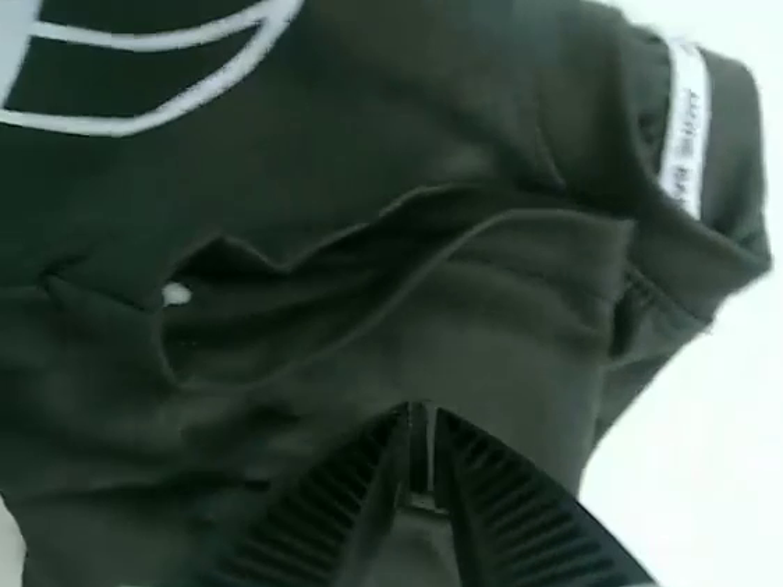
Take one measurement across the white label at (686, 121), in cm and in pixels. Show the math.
Physical size: about 3.4 cm
Opposite edges: (682, 207), (690, 43)
Size in the image = sqrt((690 - 682)^2 + (207 - 43)^2) = 164 px
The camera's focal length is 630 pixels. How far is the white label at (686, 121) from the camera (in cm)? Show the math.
Distance = focal length * physical size / size in the image = 630 * 3.4 / 164 = 13.1 cm
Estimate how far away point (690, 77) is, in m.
0.130
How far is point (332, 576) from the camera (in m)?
0.084
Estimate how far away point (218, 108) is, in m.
0.139
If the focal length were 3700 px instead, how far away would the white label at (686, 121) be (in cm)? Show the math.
Distance = focal length * physical size / size in the image = 3700 * 3.4 / 164 = 76.7 cm
